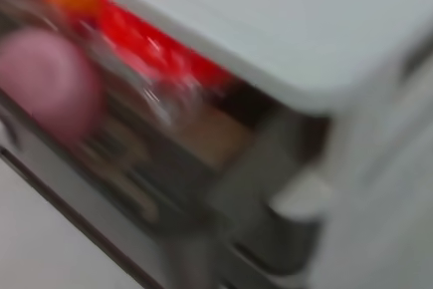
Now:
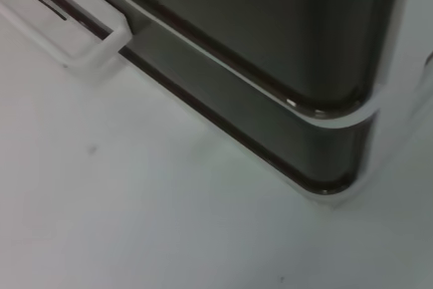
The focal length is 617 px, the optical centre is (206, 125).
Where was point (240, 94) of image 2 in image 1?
[233, 264]
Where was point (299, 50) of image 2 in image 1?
[274, 250]
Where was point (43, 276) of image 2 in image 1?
out of view
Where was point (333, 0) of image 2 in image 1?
[293, 232]
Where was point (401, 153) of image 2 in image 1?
out of view
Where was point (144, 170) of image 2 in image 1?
out of view
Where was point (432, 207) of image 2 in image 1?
out of view
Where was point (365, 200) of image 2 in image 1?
out of view
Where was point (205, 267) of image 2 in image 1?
out of view
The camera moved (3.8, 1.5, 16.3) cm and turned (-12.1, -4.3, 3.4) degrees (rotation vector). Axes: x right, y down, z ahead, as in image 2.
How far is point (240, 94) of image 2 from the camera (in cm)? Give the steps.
Match in image 1: (233, 264)
Lens distortion: small
Without the rotation = (233, 264) rotated by (12.1, 4.3, -3.4) degrees = (283, 129)
Parallax in x = 283 − 240 = 43 px
Pixels from centre = 283 − 206 = 77 px
Depth = (focal length × move right − pixels from centre × move ahead) / parallax = (617 × 3.8 − 77 × 16.3) / 43 = (2344.6 − 1255.1) / 43 = 1089.5 / 43 = 25.3 cm
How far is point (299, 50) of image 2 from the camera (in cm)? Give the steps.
Match in image 1: (274, 250)
Lens distortion: small
Without the rotation = (274, 250) rotated by (12.1, 4.3, -3.4) degrees = (323, 113)
Parallax in y = 113 − 50 = 63 px
Pixels from centre = 113 − 125 = -12 px
Depth = (focal length × move down − pixels from centre × move ahead) / parallax = (617 × 1.5 − (-12) × 16.3) / 63 = (925.5 − (-195.6)) / 63 = 1121.1 / 63 = 17.8 cm
